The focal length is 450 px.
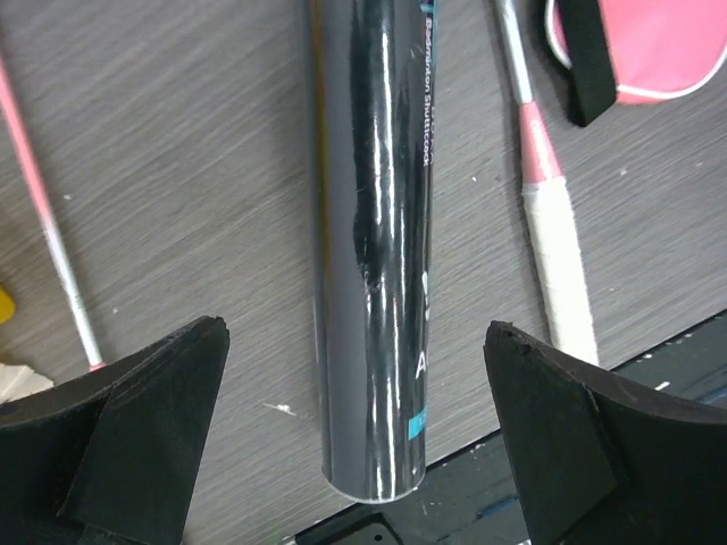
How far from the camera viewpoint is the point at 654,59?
0.755 feet

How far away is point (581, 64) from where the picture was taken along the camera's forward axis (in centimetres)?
23.0

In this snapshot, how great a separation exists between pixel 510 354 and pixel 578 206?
0.194m

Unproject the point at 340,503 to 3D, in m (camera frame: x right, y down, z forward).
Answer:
(-0.019, 0.174, 0.337)

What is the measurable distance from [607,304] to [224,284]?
25.5 centimetres

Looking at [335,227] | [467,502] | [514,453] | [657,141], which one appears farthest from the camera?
[467,502]

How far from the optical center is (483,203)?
0.904ft

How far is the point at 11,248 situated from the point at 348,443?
23.1cm

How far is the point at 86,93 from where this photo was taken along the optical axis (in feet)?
0.793

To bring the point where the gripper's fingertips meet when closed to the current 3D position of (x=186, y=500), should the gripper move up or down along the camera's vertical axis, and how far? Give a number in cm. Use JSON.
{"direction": "down", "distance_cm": 4.2}

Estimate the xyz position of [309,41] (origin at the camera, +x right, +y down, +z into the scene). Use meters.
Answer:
(-0.025, -0.104, 0.198)

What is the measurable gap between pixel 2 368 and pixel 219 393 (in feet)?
0.431

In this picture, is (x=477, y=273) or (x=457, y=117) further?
(x=477, y=273)

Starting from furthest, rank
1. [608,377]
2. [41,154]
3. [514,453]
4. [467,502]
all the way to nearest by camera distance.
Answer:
[467,502] → [41,154] → [514,453] → [608,377]

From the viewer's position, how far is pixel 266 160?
0.259 m

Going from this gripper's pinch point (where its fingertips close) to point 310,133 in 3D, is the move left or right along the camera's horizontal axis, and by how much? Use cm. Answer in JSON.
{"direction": "left", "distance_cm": 2.3}

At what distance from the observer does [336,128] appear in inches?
7.98

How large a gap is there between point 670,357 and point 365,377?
0.234 metres

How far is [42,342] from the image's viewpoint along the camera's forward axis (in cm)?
28.2

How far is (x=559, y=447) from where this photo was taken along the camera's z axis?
0.309 ft

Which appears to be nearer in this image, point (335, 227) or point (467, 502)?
point (335, 227)

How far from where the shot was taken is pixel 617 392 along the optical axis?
84mm

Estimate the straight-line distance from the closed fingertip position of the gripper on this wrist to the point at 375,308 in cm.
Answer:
8.0

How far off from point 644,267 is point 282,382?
256 millimetres

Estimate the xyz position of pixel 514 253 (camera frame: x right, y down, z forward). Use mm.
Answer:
(96, -14, 287)

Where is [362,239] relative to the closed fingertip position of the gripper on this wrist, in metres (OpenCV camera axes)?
(0.002, -0.036, 0.068)

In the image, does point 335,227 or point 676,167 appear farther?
point 676,167
